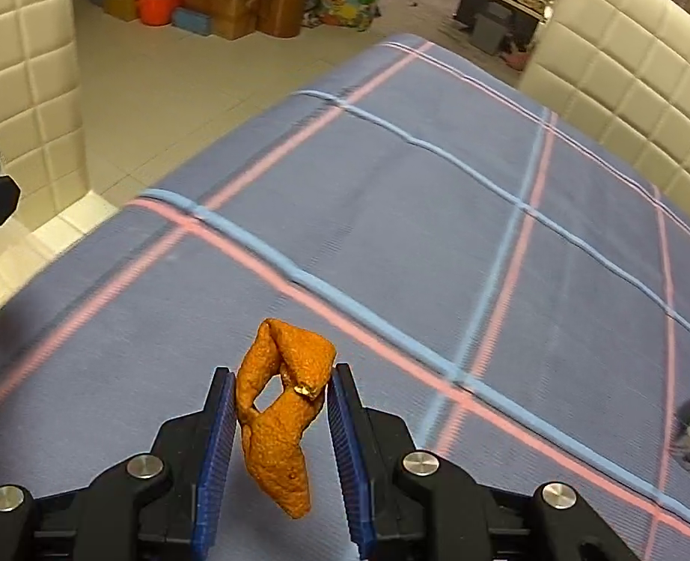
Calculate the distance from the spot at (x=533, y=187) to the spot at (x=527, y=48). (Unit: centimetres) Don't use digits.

Three hundred twelve centimetres.

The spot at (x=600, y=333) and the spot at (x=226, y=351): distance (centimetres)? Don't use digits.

Twenty-three centimetres.

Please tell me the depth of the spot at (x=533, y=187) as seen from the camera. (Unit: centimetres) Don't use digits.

Thirty-four centimetres.

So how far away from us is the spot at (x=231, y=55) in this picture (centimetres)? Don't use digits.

One hundred eighty-six centimetres.

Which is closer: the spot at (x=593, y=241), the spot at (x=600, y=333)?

The spot at (x=600, y=333).

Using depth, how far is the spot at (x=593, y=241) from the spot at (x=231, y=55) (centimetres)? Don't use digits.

One hundred ninety-five centimetres.

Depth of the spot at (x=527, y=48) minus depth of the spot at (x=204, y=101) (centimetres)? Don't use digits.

One hundred eighteen centimetres.

